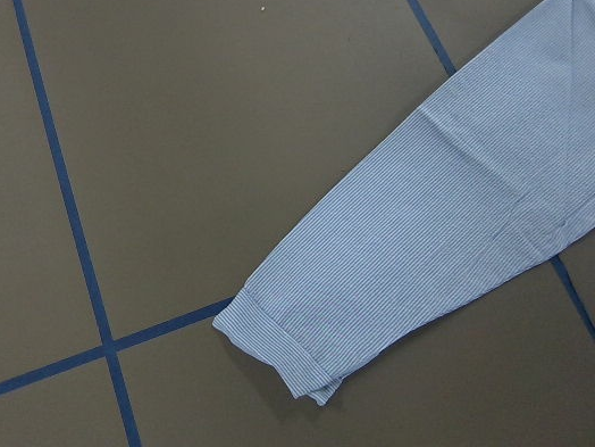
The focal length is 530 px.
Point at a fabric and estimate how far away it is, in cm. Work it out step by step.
Position in the image: (477, 190)
Opposite edges: (394, 131), (517, 273)
Span in the image = sqrt((517 - 394)^2 + (273 - 131)^2) = 188 px
Real span ≈ 16.8 cm
Distance from the camera = focal length * real span / span in the image = 530 * 16.8 / 188 = 47.4 cm
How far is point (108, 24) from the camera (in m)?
0.57
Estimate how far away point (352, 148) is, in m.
0.52
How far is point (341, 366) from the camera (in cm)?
44.9
